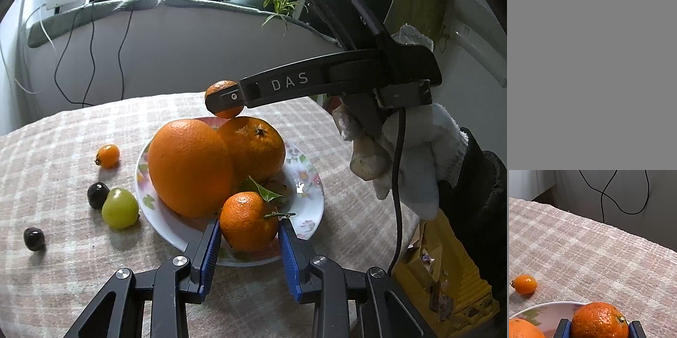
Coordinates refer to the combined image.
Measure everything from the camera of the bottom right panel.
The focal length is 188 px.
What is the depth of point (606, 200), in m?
0.593
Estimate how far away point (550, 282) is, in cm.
23.9
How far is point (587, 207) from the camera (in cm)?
67.4
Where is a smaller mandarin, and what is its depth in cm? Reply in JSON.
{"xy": [600, 331], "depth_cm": 10.4}
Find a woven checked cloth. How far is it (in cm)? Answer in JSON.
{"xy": [627, 256], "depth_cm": 25.7}
